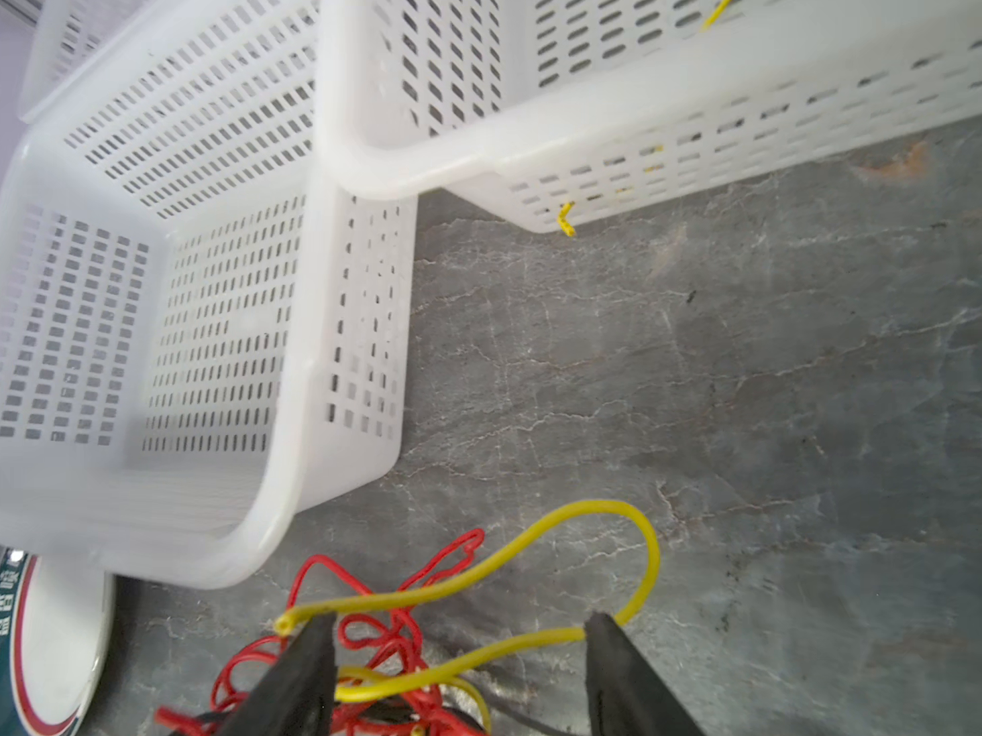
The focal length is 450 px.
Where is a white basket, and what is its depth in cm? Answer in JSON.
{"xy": [521, 80], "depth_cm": 23.5}
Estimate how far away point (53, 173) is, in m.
0.344
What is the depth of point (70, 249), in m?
0.354
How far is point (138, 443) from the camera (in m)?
0.360
